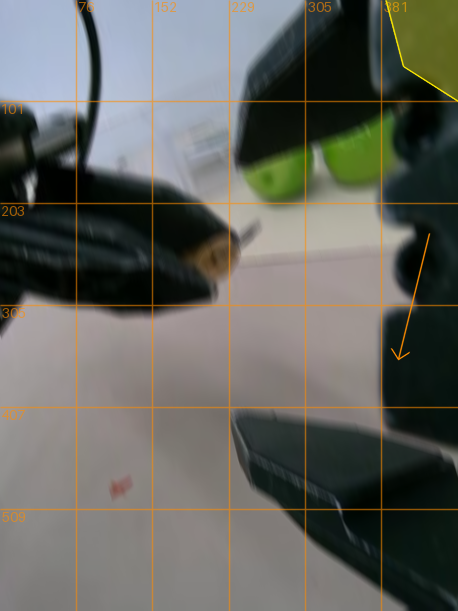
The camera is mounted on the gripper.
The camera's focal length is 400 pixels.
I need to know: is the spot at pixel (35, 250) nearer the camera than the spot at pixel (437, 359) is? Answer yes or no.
No.
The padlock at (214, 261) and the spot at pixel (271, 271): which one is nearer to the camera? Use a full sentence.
Between the padlock at (214, 261) and the spot at pixel (271, 271), the lens is nearest to the padlock at (214, 261).
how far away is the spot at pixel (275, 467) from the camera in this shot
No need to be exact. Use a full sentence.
Looking through the camera, the spot at pixel (275, 467) is about 7cm away.
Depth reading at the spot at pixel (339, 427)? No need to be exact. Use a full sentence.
The spot at pixel (339, 427) has a depth from the camera of 9cm.
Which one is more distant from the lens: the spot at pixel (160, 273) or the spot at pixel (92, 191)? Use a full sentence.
Between the spot at pixel (160, 273) and the spot at pixel (92, 191), the object deeper in the scene is the spot at pixel (92, 191).
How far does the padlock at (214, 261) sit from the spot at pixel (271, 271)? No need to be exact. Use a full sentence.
Between the spot at pixel (271, 271) and the padlock at (214, 261), the distance is 23cm.
